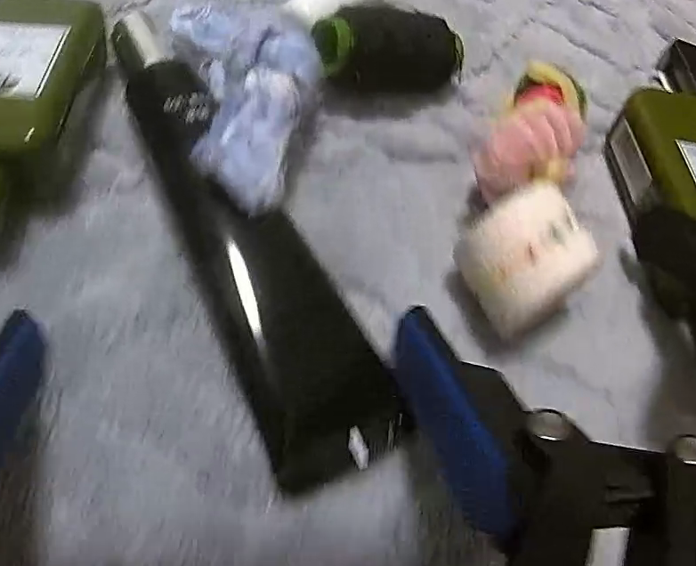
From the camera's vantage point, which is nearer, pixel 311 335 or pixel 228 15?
pixel 311 335

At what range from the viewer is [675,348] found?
0.511ft

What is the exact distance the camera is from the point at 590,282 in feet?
0.52

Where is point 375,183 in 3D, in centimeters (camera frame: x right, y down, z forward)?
(0.8, -2.8, 15.8)

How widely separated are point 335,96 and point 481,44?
7.5 cm

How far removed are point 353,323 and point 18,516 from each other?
0.09 m

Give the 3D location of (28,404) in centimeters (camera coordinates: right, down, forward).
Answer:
(-6.2, 2.7, 9.6)

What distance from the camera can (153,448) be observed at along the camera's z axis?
0.11 metres

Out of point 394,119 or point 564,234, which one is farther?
point 394,119

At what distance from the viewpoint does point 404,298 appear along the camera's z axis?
0.14m

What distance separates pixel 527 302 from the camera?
126 mm

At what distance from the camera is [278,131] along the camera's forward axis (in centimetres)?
13.0

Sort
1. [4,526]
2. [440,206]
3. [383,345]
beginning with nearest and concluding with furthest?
[4,526], [383,345], [440,206]

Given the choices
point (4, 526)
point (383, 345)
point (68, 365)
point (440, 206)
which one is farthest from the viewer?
point (440, 206)

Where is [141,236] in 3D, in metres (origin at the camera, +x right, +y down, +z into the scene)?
(-0.052, -0.011, 0.132)

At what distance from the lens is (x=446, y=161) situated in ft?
0.55

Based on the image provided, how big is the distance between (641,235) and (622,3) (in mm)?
198

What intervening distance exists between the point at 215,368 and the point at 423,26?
123 mm

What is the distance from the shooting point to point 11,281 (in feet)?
0.38

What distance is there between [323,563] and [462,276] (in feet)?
0.27

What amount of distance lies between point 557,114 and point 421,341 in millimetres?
79

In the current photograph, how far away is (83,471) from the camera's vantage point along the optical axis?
0.336ft
